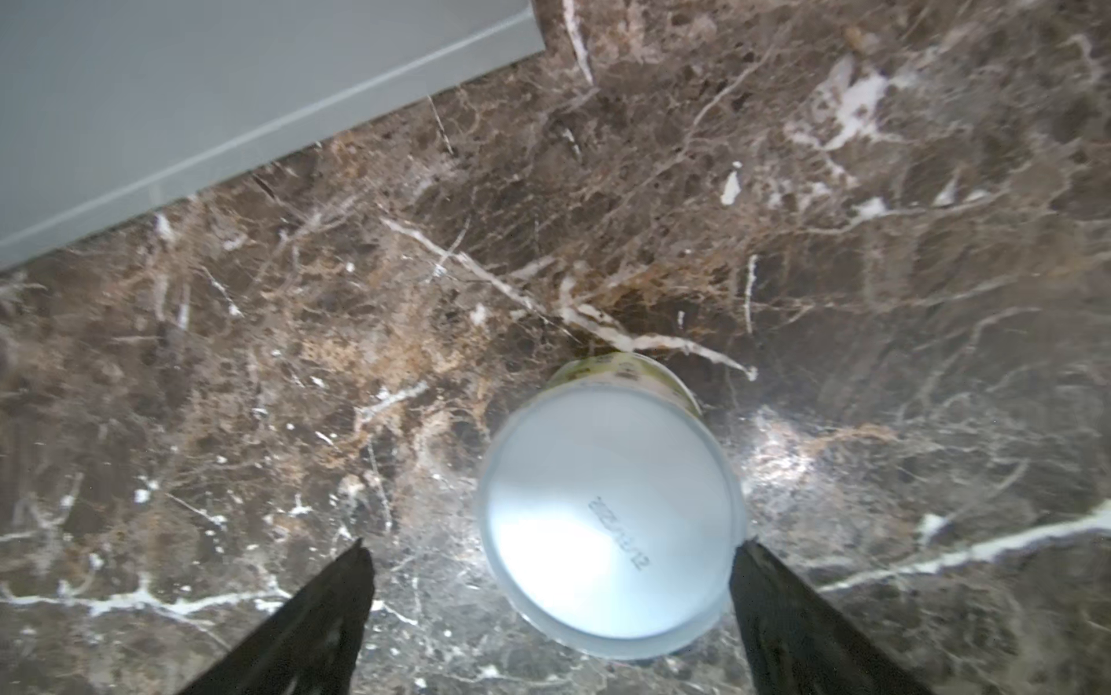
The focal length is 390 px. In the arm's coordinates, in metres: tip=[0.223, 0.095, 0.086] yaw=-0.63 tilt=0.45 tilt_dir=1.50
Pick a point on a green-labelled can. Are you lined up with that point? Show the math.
Green-labelled can: at (606, 517)
Spot straight below the gripper: (564, 531)
Offset right in the picture ≈ 0.011 m
Offset up in the picture ≈ 0.005 m
Picture right, in the arm's axes = (cos(yaw), sin(yaw)) = (cos(-0.63), sin(-0.63)) = (0.808, -0.589)
Picture up, in the arm's axes = (-sin(yaw), cos(yaw)) = (0.589, 0.808)
Move = offset right × picture right + offset up × picture up = 0.011 × (0.808, -0.589) + 0.005 × (0.589, 0.808) = (0.012, -0.002) m
New position = tip + move = (0.223, 0.095) + (0.012, -0.002) = (0.235, 0.093) m
Distance to move = √(0.012² + (-0.002)²) = 0.012 m
Lined up (within 0.02 m)? 0.012 < 0.02, so yes
